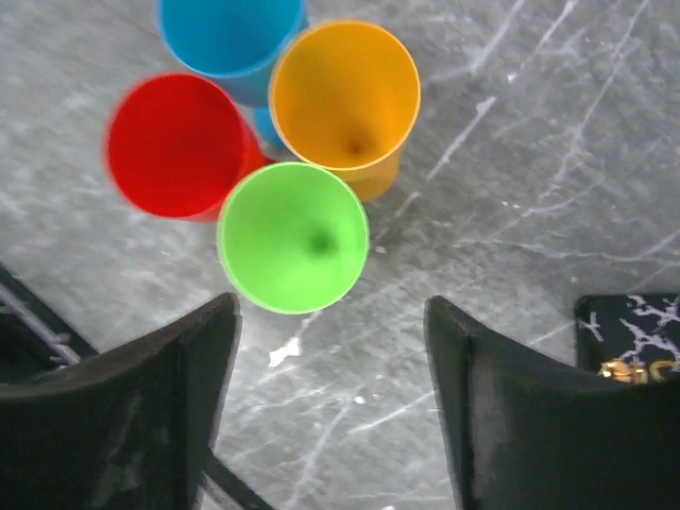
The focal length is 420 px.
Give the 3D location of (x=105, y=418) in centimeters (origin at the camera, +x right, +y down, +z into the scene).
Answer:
(-4.1, 2.8, 7.0)

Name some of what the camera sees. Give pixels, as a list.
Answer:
- green glass [292,236]

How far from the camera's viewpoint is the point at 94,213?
0.409 meters

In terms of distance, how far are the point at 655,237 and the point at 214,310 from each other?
40.4 centimetres

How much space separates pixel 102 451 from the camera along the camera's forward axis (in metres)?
0.069

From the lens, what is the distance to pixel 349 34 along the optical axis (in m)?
0.234

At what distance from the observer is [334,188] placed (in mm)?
244

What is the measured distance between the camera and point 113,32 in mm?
409

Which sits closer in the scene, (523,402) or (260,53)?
(523,402)

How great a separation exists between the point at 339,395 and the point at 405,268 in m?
0.134

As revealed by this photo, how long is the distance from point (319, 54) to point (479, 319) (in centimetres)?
26.4

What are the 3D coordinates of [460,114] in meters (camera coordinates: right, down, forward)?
(0.104, -0.128, 0.386)

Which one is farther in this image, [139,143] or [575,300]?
[575,300]

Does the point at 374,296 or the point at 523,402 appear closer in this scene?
the point at 523,402

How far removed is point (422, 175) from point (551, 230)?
12.8cm

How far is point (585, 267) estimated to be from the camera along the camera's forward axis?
0.378m

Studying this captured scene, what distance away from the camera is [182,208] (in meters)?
0.274

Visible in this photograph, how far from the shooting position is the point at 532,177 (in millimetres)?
382
